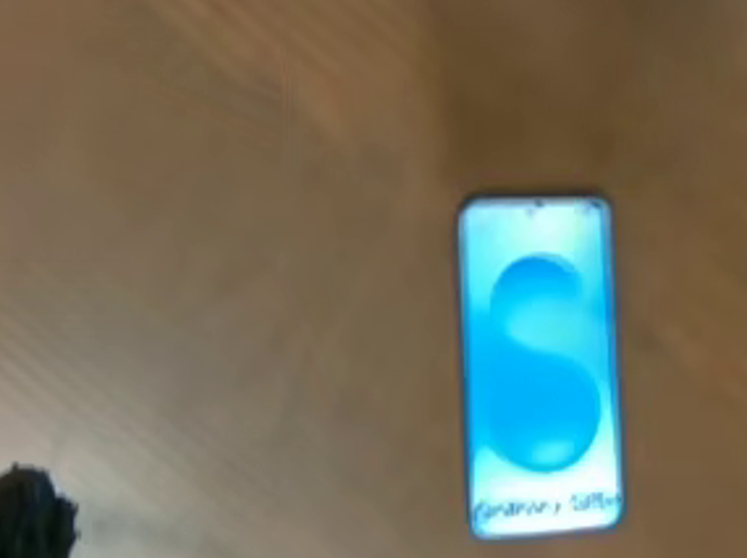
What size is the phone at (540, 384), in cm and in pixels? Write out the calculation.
Actual size ≈ 15.7 cm
Opposite edges: (534, 198), (546, 533)
Size in pixels = √((546 − 534)² + (533 − 198)²) = 335 px
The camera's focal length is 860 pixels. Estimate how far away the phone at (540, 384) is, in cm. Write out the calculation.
Distance = focal length × actual size ÷ size in pixels = 860 × 15.7 ÷ 335 = 40.3 cm
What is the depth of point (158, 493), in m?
0.370
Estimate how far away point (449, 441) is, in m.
0.398
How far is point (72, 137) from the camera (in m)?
0.380
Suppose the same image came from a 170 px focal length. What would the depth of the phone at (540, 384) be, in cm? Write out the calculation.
Distance = focal length × actual size ÷ size in pixels = 170 × 15.7 ÷ 335 = 8.0 cm
